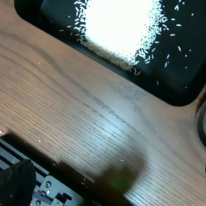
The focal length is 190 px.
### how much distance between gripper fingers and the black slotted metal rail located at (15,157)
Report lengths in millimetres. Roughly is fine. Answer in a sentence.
The distance from the fingertips to the black slotted metal rail located at (15,157) is 276 millimeters.

